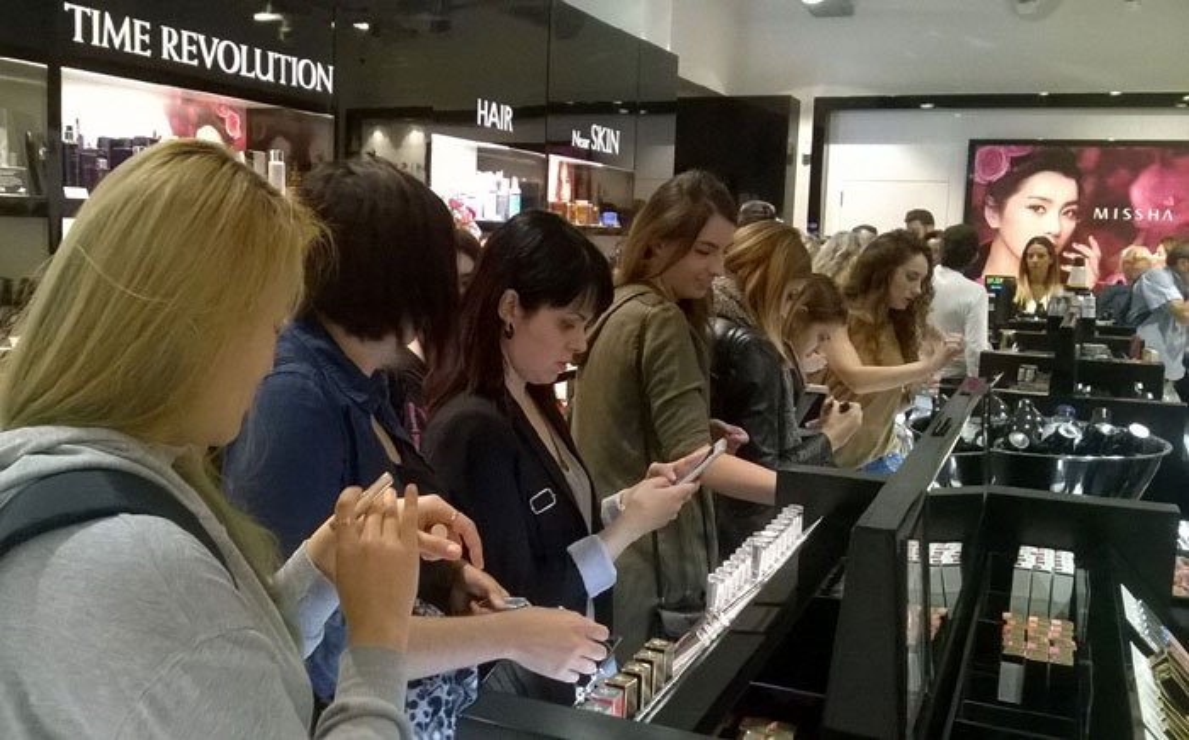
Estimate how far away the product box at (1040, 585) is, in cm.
203.7
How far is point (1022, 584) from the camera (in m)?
2.062
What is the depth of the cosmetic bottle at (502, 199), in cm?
566.8
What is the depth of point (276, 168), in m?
3.846
